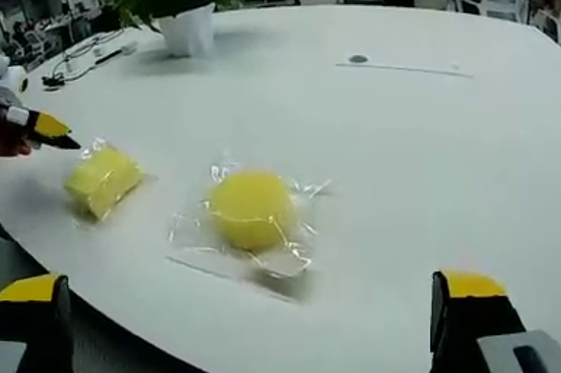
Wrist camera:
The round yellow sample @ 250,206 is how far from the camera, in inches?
~10.9 in
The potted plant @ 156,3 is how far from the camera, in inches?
~27.5 in
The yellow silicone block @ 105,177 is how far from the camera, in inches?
~13.9 in
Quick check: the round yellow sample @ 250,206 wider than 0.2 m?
no
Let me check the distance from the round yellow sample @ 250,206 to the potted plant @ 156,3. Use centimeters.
~64.3 cm
